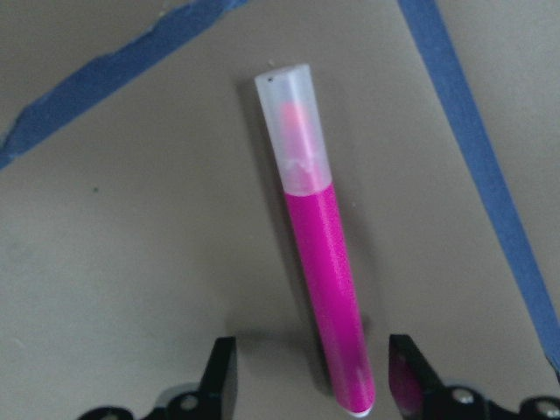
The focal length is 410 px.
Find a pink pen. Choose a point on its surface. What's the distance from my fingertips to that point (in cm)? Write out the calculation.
Where the fingertips would meet: at (311, 356), depth ≈ 16.0 cm
Pink pen: at (322, 253), depth ≈ 13.0 cm
Forward = object depth - fingertip depth = 13.0 - 16.0 = -3.0 cm
Right of the fingertips ≈ 0.1 cm
Down from the fingertips ≈ -4.4 cm
Total distance = √(forward² + right² + down²) = √((-3.0)² + 0.1² + (-4.4)²) = 5.3 cm
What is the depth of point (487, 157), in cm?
13.6
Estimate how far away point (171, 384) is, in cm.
15.9
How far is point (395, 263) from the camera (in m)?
0.15
